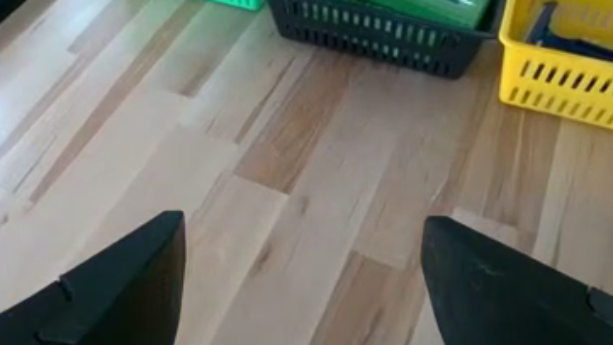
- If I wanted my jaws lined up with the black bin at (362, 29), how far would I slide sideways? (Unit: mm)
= right: 59
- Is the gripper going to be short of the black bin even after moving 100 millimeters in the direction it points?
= yes
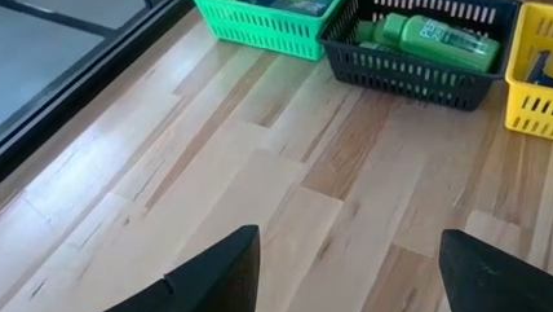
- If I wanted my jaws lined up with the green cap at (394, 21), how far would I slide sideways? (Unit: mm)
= right: 62
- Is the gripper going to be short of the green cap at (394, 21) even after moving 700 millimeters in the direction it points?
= no
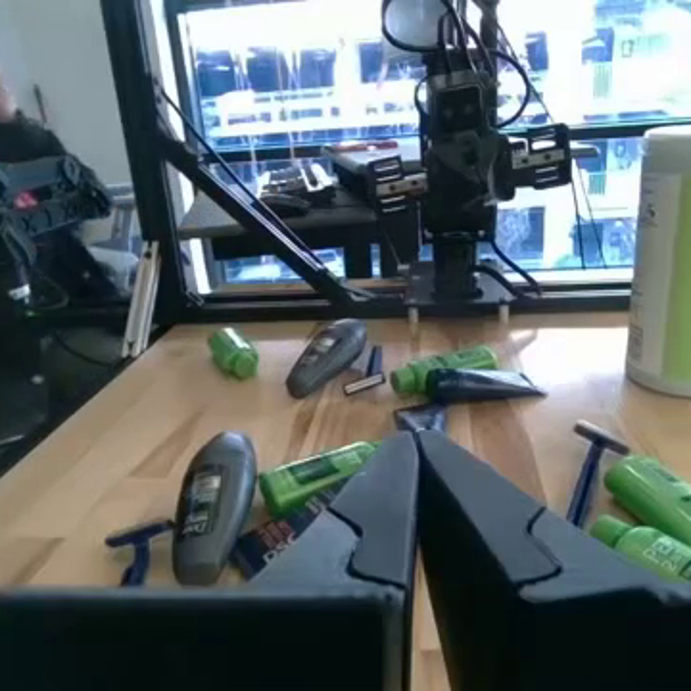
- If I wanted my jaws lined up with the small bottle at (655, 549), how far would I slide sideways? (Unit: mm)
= right: 136
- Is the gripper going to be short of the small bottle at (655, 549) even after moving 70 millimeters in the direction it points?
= yes
